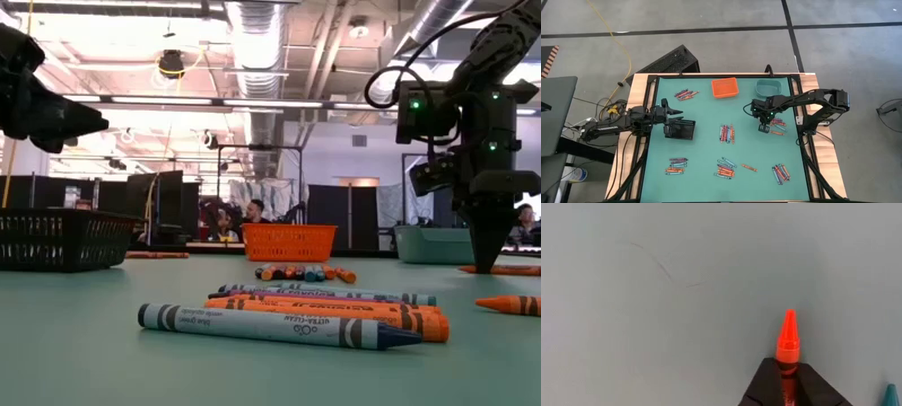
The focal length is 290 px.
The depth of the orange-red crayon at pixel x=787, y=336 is 0.099 m.
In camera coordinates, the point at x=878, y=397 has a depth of 0.099 m.
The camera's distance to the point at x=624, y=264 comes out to 0.105 m.
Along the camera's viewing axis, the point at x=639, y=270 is 0.104 m out.
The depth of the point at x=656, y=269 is 0.103 m.
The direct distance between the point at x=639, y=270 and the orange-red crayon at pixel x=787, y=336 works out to 0.056 m.
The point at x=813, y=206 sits 0.092 m from the camera.
